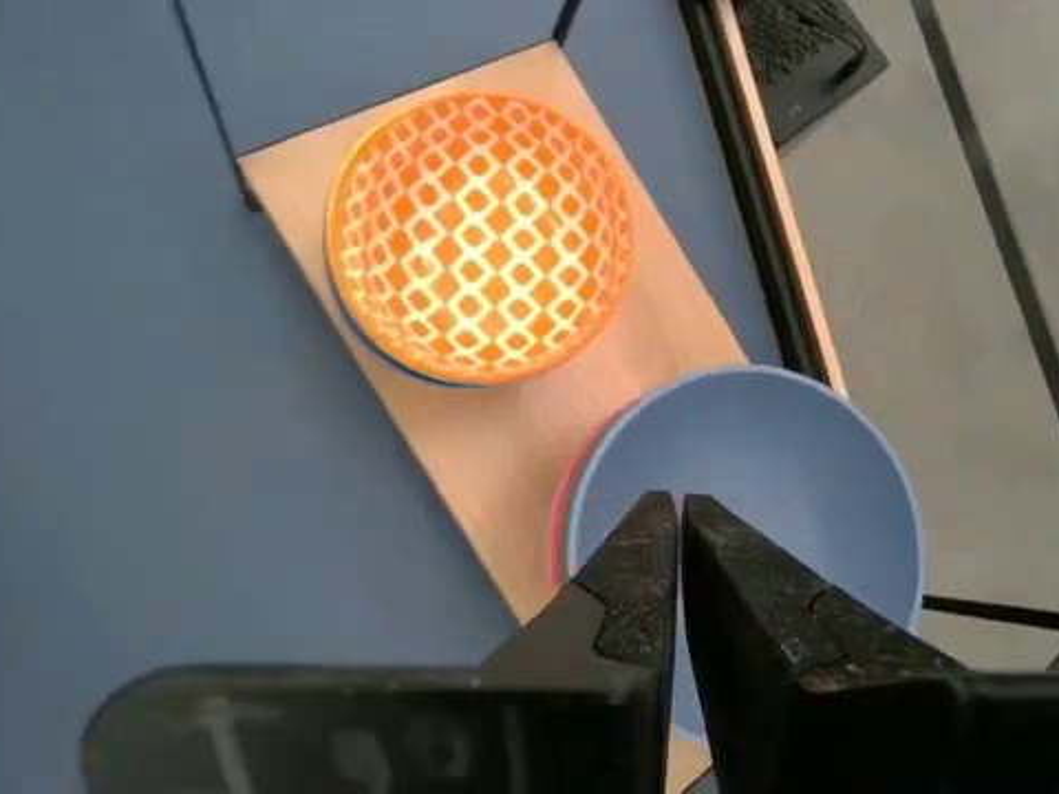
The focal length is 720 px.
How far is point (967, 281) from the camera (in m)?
1.717
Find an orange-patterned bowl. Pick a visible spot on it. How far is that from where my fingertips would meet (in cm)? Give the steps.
Where the fingertips would meet: pixel (678, 522), depth ≈ 10.9 cm
Orange-patterned bowl: pixel (479, 223), depth ≈ 29.4 cm
Forward = object depth − fingertip depth = 29.4 − 10.9 = 18.5 cm
Right of the fingertips ≈ -6.4 cm
Down from the fingertips ≈ -9.1 cm
Distance = √(forward² + right² + down²) = √(18.5² + (-6.4)² + (-9.1)²) = 21.6 cm
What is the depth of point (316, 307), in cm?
39.2
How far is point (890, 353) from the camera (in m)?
1.598
